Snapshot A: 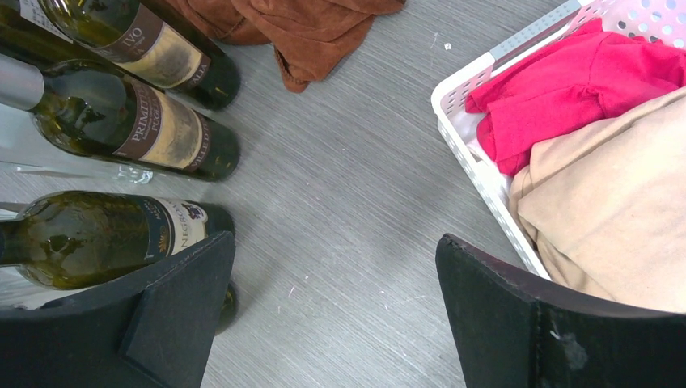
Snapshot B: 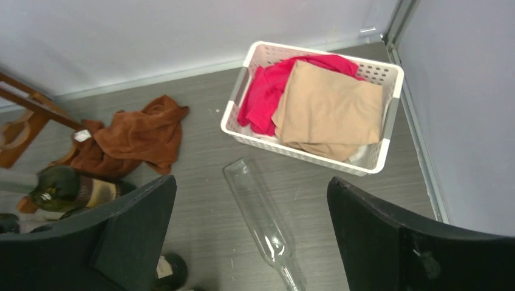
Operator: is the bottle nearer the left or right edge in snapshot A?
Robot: Left.
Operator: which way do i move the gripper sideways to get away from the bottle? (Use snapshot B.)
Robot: Right.
